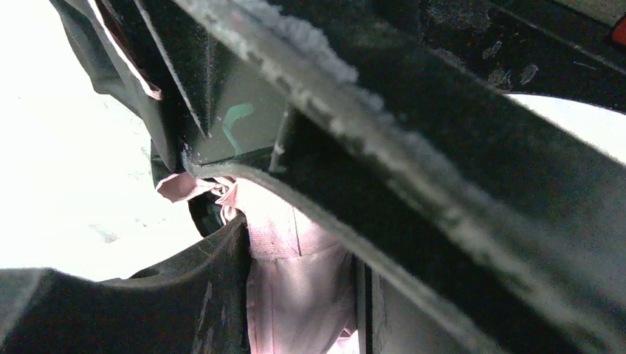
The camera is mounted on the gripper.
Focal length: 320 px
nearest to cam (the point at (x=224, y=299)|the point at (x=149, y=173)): the point at (x=224, y=299)
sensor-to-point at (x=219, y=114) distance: 7.5 cm
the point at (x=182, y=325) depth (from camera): 6.6 cm
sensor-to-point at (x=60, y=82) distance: 12.9 cm
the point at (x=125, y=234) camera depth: 14.3 cm
